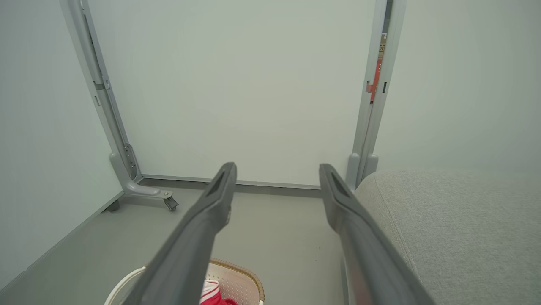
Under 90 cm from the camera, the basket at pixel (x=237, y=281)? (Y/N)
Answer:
Y
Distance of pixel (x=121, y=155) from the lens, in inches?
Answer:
33.4
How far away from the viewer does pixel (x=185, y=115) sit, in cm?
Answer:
81.8
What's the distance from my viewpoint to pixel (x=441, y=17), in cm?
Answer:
57.5
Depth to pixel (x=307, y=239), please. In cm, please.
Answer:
71.4
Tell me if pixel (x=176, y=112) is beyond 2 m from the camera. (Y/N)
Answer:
N
